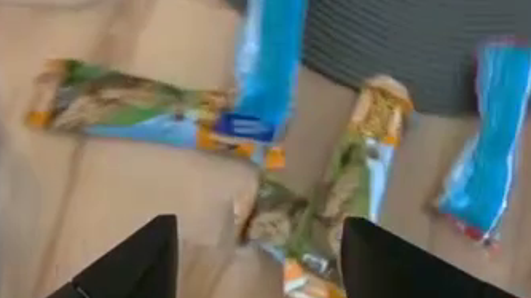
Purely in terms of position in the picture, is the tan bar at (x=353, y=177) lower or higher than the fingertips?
higher
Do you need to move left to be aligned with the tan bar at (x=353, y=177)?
nope
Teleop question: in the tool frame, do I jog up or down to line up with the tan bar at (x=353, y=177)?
down
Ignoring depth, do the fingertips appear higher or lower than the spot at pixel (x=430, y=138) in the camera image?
lower
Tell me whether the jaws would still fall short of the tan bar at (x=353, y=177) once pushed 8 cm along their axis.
yep
